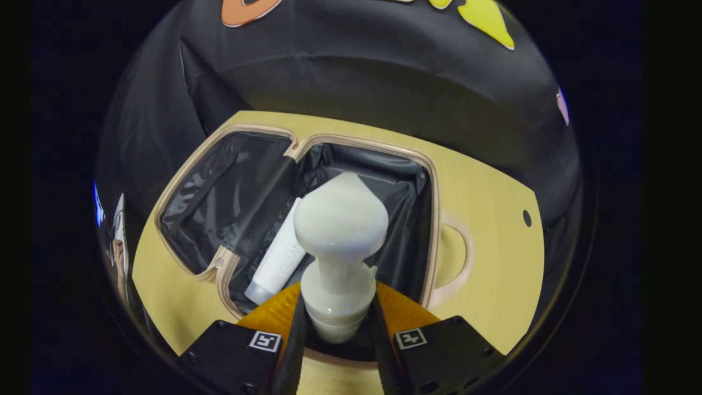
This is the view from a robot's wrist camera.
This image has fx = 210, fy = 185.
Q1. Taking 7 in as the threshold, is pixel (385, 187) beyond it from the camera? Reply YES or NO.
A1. YES

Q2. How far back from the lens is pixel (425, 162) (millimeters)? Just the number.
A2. 314

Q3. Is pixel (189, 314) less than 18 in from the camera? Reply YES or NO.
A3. YES

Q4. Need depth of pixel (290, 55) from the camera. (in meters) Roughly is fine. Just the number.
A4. 0.35

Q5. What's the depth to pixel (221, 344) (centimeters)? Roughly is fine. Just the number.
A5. 5

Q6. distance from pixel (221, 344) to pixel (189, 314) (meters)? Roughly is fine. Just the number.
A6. 0.30

